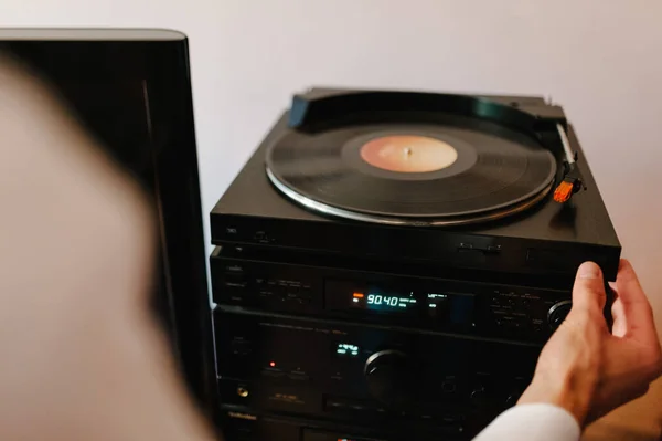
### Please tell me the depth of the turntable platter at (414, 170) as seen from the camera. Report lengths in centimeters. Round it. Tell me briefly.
Its depth is about 111cm.

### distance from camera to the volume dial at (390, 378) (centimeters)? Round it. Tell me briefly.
It's roughly 107cm from the lens.

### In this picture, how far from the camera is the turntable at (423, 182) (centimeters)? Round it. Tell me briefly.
Its depth is about 108cm.

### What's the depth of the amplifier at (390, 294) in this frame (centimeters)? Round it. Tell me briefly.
The camera is 106cm from the amplifier at (390, 294).

